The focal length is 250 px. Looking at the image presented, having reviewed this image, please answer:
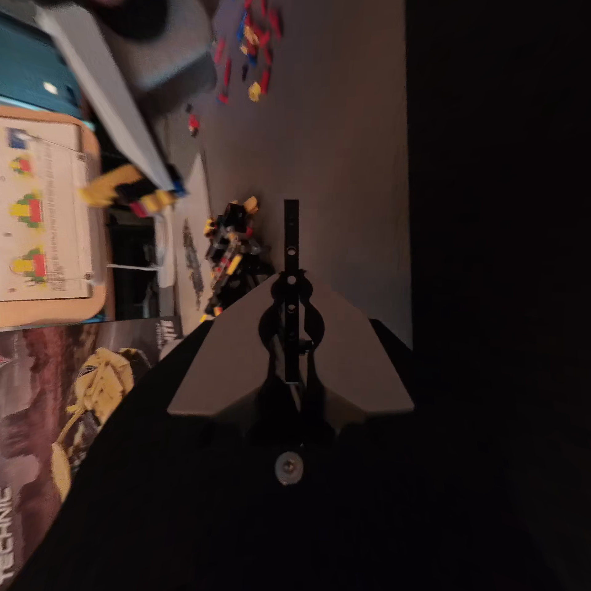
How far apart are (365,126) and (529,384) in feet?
0.482

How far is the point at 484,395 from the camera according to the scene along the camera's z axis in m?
0.088

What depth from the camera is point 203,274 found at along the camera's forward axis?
363 mm

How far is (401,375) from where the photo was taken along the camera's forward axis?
0.242ft

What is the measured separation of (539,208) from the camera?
0.075 meters

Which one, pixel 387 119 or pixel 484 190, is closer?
pixel 484 190

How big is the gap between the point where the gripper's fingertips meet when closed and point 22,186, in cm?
51.5

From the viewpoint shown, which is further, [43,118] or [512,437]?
[43,118]

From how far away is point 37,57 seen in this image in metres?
2.935

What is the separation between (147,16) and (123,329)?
1.440 ft

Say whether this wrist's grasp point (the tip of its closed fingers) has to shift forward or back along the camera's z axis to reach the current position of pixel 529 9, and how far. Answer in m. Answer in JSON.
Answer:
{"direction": "back", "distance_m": 0.077}

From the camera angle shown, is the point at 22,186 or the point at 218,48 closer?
the point at 218,48

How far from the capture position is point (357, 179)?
0.496ft

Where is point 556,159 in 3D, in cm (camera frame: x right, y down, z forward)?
(7.6, -3.9, 7.2)

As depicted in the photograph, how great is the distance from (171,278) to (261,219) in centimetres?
36.0

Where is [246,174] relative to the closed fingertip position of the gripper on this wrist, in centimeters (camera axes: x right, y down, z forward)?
(-5.1, -11.2, 10.5)

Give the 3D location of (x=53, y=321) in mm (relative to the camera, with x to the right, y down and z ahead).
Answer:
(-398, 43, 408)

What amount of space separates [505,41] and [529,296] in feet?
0.271

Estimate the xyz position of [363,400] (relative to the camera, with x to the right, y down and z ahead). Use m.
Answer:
(0.018, 0.028, 0.067)

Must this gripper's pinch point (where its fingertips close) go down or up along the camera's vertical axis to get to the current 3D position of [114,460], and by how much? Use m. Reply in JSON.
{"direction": "down", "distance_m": 0.050}

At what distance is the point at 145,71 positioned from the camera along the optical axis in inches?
4.19

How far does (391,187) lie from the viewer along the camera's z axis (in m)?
0.134

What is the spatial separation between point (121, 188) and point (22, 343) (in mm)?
402

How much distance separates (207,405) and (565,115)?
0.129 m

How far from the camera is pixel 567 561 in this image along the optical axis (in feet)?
0.241

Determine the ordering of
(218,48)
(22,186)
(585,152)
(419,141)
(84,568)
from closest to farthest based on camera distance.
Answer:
(84,568) < (585,152) < (419,141) < (218,48) < (22,186)

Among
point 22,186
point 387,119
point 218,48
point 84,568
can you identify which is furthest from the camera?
point 22,186
